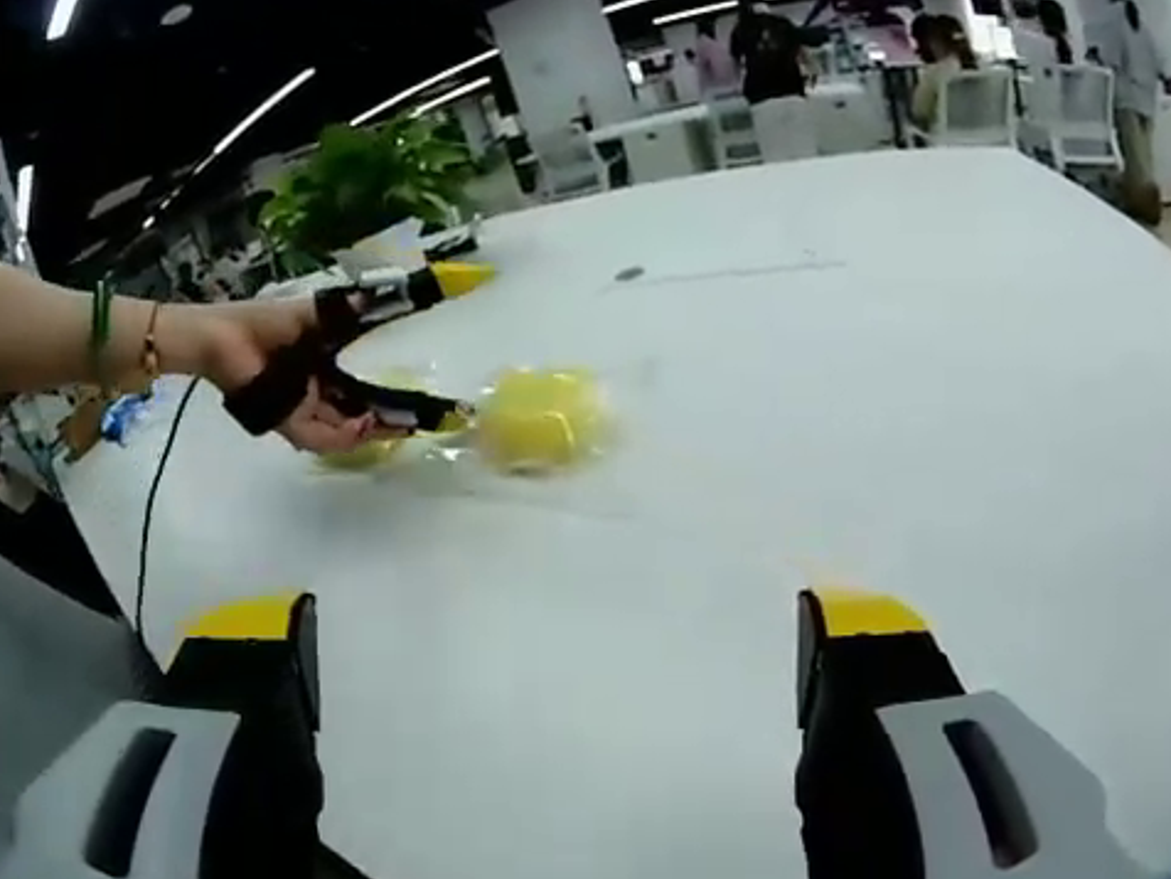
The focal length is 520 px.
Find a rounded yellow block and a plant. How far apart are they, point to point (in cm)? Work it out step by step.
Rounded yellow block: at (539, 417), depth ≈ 33.0 cm
Plant: at (392, 171), depth ≈ 76.5 cm
Gap in the image plane ≈ 43.3 cm
Depth gap = 76.5 − 33.0 = 43.5 cm
Distance = √(gap in the image plane² + depth gap²) = √(43.3² + 43.5²) = 61.4 cm
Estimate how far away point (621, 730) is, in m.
0.17
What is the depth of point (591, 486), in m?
0.31
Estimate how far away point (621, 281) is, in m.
0.60
